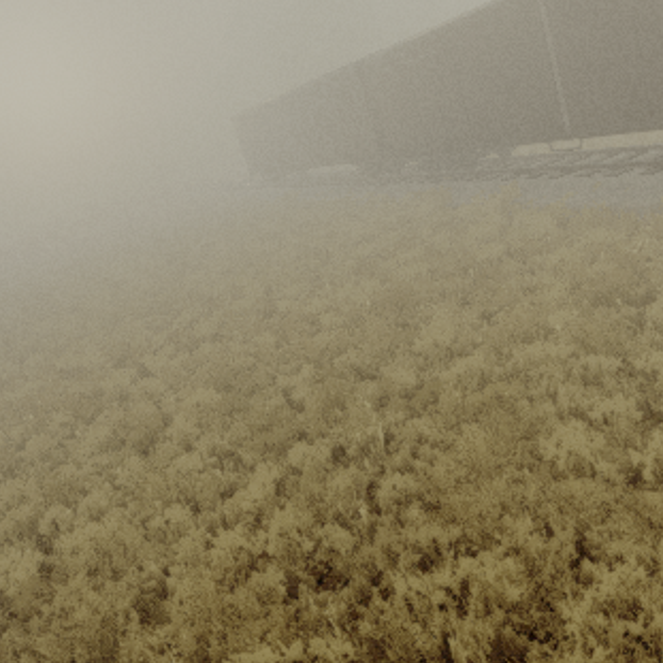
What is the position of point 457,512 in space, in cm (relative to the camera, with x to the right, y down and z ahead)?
(114, 163, 641)

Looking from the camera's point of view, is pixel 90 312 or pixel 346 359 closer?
pixel 346 359

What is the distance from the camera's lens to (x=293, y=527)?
712 centimetres

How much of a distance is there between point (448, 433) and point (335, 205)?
21.0m

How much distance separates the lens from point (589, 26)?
14.8m

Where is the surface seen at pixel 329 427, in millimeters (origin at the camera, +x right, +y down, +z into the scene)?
(-43, 1290, 9508)

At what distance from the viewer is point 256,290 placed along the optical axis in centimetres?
1726

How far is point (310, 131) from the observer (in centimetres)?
3115

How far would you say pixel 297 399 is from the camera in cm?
1057

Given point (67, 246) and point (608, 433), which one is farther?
point (67, 246)

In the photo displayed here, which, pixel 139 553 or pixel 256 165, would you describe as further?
pixel 256 165

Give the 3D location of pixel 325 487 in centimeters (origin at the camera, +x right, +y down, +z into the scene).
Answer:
(-8, 169, 767)

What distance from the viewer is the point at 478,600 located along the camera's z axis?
222 inches

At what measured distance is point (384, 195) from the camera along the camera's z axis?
25.5 m

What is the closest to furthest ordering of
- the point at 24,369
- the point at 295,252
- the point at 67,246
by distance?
1. the point at 24,369
2. the point at 295,252
3. the point at 67,246

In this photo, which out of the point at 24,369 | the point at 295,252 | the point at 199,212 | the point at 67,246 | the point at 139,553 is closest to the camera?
the point at 139,553

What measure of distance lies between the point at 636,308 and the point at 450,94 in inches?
472

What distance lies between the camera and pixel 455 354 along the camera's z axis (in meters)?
10.5

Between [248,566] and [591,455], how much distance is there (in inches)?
145

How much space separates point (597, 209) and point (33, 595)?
12.3 meters

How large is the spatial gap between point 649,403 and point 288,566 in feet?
14.7

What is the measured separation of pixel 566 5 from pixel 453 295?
7587mm
